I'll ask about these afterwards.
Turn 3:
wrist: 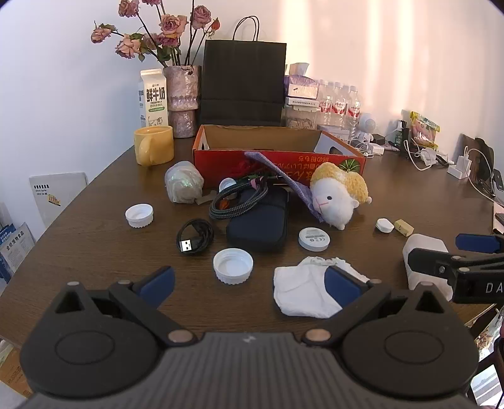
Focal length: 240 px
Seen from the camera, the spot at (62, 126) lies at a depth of 0.74 m.
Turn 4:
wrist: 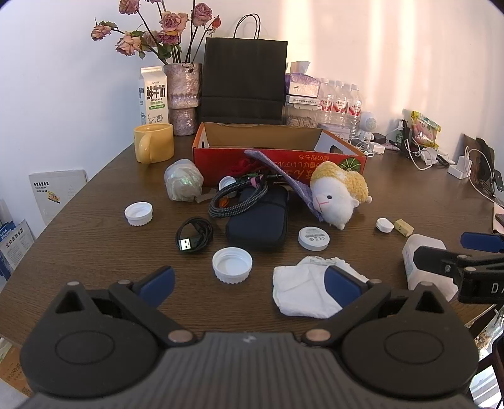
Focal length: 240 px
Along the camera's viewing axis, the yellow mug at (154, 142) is 0.48 m out.
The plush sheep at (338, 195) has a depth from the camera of 0.31 m.
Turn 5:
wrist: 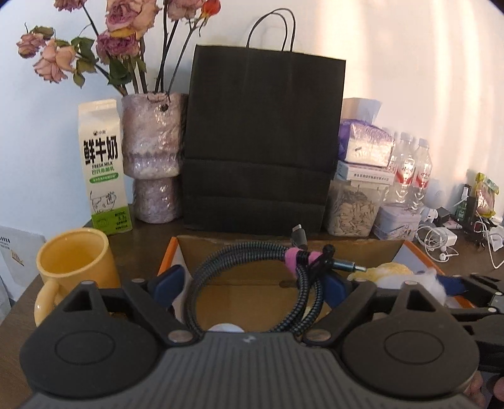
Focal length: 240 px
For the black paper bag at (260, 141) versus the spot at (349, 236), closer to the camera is the black paper bag at (260, 141).
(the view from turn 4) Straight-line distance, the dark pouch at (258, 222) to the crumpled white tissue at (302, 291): 0.10 m.
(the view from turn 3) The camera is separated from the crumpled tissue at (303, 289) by 0.22 m.
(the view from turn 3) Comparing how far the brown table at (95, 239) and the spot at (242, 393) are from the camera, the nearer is the spot at (242, 393).
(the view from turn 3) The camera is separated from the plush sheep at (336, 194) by 0.32 m.
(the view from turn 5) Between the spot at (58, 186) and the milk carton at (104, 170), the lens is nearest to the milk carton at (104, 170).
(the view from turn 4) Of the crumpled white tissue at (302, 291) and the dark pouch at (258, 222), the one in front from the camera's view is the crumpled white tissue.
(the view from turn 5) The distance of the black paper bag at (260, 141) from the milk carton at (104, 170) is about 0.27 m.
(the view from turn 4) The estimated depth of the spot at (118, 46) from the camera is 0.44 m.
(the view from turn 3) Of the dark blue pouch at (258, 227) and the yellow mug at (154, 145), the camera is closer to the dark blue pouch.
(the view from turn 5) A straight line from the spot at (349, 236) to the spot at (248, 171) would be 0.24 m long.
